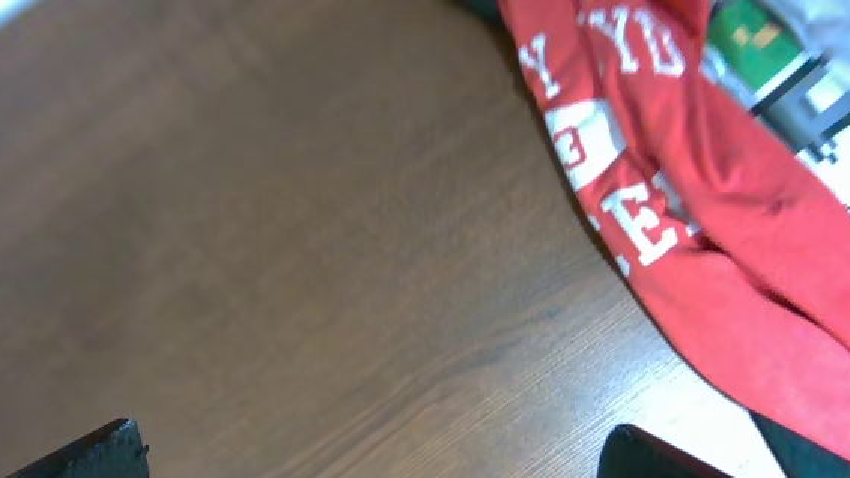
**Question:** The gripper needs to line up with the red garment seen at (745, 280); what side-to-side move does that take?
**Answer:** Right by 23.6cm.

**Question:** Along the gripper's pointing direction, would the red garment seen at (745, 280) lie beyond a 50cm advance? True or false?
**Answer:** False.

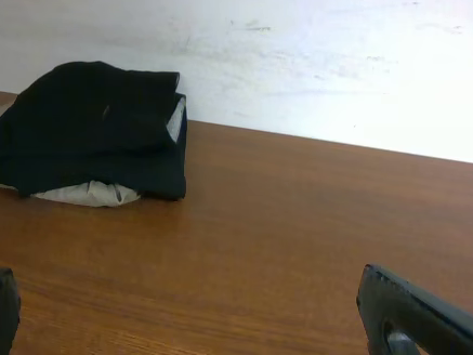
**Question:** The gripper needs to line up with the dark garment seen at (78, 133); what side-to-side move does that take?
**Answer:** Left by 14.7cm.

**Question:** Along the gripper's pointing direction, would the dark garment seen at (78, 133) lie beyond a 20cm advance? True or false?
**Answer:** True.

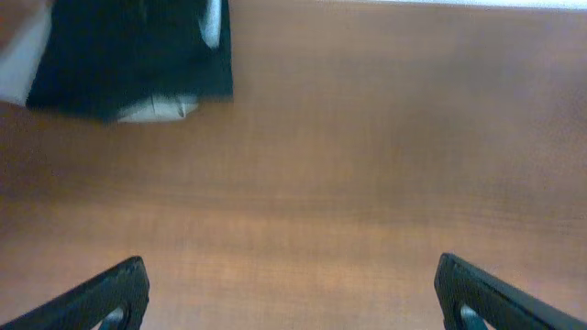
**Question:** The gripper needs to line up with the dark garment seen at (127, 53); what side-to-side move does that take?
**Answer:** Left by 23.5cm.

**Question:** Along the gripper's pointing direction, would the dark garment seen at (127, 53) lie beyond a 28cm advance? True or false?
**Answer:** True.

